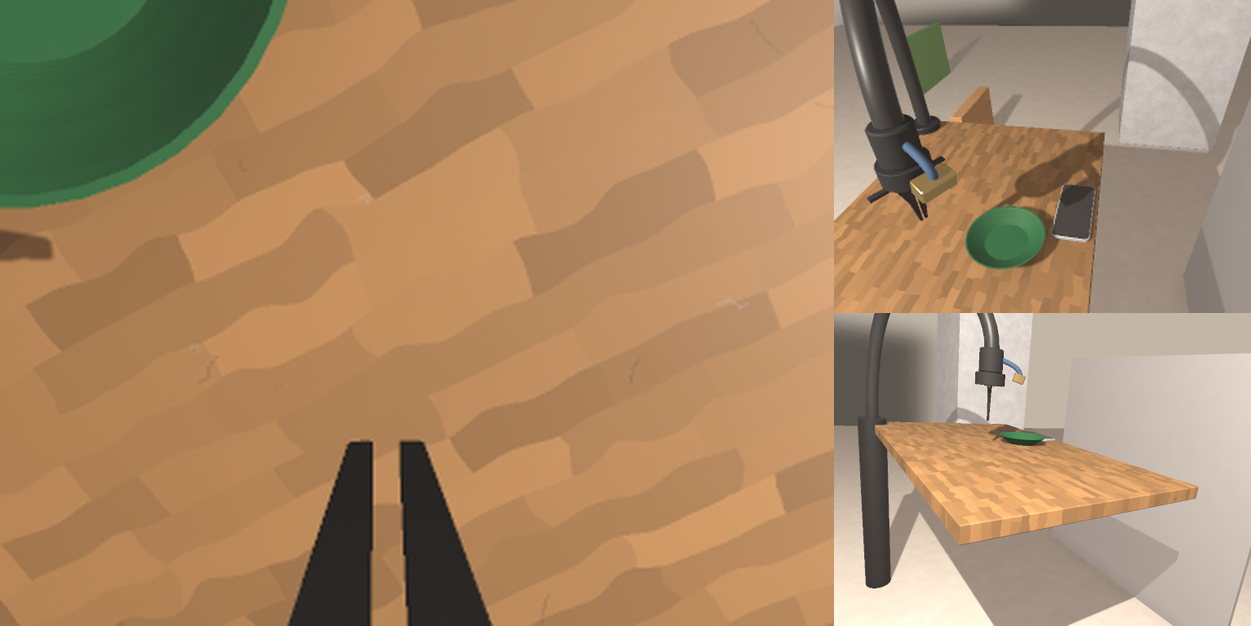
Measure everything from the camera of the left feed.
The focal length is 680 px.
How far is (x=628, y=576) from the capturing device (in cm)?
24.0

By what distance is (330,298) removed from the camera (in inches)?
7.66

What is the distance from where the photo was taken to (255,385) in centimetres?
20.4

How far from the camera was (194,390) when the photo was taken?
0.203 m

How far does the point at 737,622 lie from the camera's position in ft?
0.822

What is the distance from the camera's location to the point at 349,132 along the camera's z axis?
17.6cm

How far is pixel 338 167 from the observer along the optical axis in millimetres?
179
